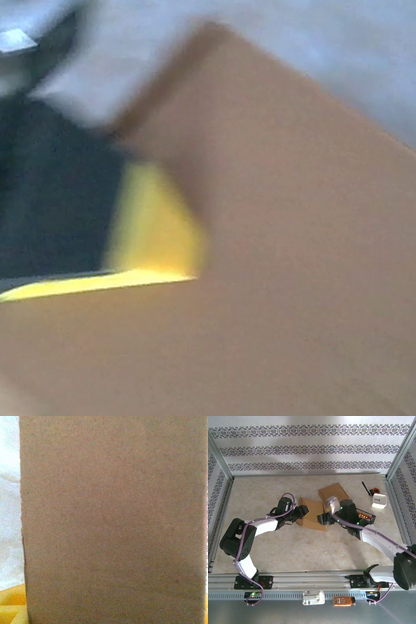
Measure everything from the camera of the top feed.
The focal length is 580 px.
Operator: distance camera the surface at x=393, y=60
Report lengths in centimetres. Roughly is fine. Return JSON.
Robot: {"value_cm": 39}
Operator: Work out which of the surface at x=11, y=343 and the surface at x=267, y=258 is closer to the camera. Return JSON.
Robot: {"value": "surface at x=11, y=343"}
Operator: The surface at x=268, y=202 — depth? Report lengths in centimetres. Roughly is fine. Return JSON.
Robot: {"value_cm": 21}
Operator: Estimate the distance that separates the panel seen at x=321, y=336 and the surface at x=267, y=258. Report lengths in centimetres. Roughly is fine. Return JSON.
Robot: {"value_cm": 3}
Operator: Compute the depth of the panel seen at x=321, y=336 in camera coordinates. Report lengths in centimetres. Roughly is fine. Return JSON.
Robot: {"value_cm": 19}
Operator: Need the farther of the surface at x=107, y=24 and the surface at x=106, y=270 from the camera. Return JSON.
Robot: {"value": "surface at x=107, y=24"}
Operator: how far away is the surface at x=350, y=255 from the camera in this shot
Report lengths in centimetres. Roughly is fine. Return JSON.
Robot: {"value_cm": 20}
